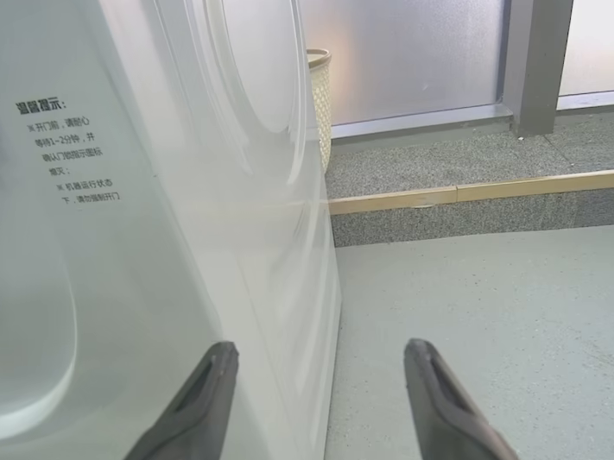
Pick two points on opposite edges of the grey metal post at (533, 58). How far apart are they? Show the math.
Real size ≈ 12.9 cm
Edge pixels: (505, 57), (564, 60)
Size in pixels = √((564 - 505)² + (60 - 57)²) = 59 px
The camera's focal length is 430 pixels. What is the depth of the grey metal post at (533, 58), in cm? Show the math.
Distance from the camera = focal length · real size / size in pixels = 430 · 12.9 / 59 = 94.0 cm
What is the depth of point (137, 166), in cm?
18.5
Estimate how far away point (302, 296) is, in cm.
45.6
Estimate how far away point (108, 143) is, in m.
0.180
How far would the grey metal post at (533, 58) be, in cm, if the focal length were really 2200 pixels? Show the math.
Distance from the camera = focal length · real size / size in pixels = 2200 · 12.9 / 59 = 481.0 cm
